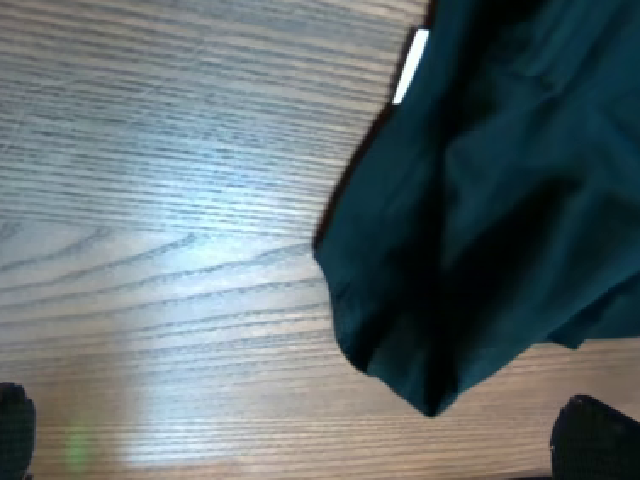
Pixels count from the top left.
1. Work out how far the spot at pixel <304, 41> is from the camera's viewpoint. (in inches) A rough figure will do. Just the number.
7
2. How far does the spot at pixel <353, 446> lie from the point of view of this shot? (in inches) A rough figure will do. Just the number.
13
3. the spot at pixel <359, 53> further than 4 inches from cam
yes
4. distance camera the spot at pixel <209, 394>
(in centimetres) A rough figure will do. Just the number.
27
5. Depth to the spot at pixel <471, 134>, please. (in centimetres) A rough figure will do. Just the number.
20
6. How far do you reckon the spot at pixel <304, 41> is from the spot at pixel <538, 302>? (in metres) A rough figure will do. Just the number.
0.15
